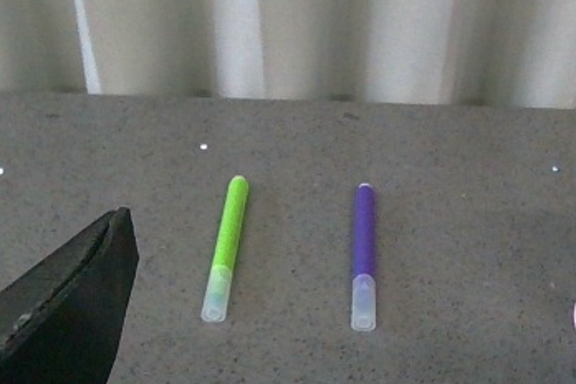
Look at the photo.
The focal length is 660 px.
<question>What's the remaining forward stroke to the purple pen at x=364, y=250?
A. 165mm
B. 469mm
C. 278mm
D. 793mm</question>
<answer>C.</answer>
